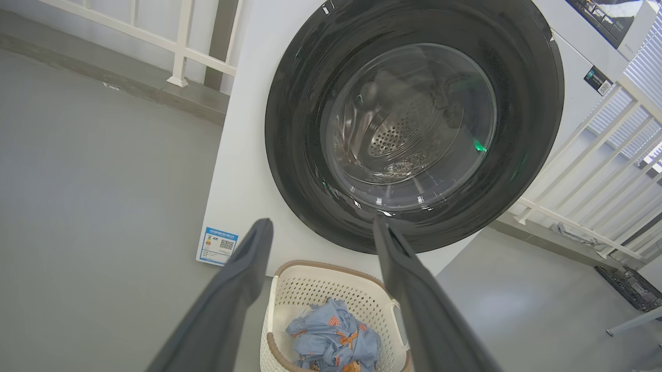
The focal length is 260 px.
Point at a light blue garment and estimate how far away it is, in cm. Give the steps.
Pixel: (316, 328)
Edge pixels: (290, 335), (378, 335)
Size in the image = 378 − 290 = 88 px
Real size ≈ 17.6 cm
Distance from the camera = focal length × real size ÷ size in the image = 260 × 17.6 ÷ 88 = 52.0 cm
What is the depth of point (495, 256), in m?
1.328
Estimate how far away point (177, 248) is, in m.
0.602
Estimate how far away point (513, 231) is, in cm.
168.3
